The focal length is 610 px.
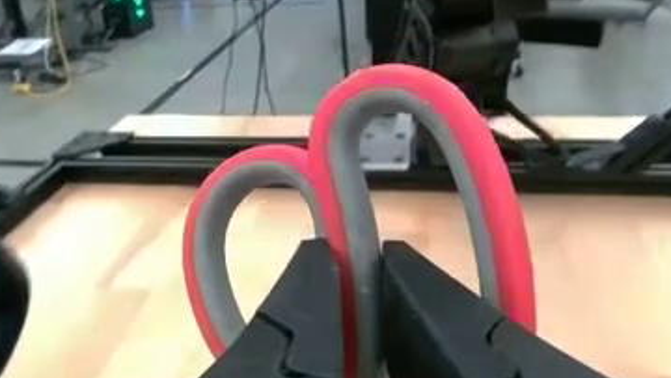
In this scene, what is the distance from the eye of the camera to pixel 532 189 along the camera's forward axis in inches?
20.05

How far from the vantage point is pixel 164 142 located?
0.598 m

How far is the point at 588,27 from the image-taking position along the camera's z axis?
82.8cm

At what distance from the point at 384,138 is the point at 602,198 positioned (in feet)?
0.610

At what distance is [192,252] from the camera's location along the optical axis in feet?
0.416

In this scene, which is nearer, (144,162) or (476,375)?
(476,375)

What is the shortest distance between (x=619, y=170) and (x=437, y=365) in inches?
18.75

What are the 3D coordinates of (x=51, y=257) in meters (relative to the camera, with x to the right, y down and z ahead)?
(-0.220, 0.053, 0.457)

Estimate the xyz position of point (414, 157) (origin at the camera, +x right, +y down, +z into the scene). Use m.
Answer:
(0.068, -0.028, 0.530)

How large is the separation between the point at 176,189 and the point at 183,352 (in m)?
0.218

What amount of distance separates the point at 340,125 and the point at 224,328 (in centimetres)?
5.2

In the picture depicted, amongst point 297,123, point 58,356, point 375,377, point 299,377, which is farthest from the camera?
point 297,123

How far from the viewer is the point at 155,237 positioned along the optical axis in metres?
0.478

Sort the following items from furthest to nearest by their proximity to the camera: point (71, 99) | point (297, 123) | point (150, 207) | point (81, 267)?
point (71, 99), point (297, 123), point (150, 207), point (81, 267)

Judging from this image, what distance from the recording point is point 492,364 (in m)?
0.066

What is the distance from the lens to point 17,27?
404.4 cm

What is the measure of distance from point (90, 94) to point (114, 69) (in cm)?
47.0

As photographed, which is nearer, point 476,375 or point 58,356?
point 476,375

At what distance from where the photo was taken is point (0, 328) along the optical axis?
5.70 inches

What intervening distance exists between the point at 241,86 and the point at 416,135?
2.915 m

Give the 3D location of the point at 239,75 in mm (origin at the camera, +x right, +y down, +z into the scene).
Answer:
(-570, -671, 3511)

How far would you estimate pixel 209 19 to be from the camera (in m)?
4.939
